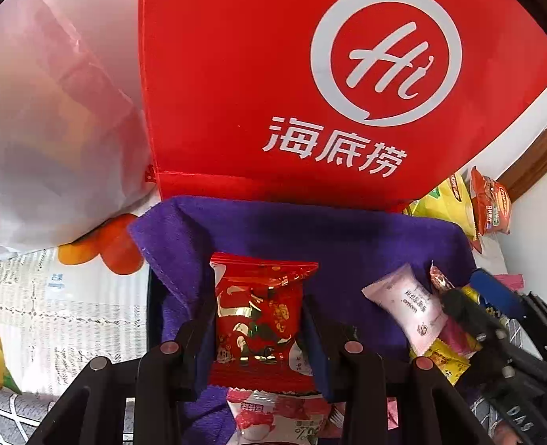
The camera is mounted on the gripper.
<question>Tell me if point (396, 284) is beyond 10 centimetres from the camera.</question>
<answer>yes</answer>
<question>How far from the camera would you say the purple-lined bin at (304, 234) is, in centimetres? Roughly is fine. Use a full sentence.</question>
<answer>The z-distance from the camera to the purple-lined bin at (304, 234) is 19 centimetres.</answer>
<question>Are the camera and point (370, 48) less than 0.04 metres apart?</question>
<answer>no</answer>
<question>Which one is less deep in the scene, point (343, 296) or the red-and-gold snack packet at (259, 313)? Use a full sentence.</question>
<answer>Between point (343, 296) and the red-and-gold snack packet at (259, 313), the one that comes first in depth is the red-and-gold snack packet at (259, 313).</answer>
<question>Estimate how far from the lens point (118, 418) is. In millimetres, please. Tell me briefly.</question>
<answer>Point (118, 418) sits 45 millimetres from the camera.</answer>
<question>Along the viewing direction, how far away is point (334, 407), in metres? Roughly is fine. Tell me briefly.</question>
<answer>Point (334, 407) is at a depth of 0.11 metres.</answer>
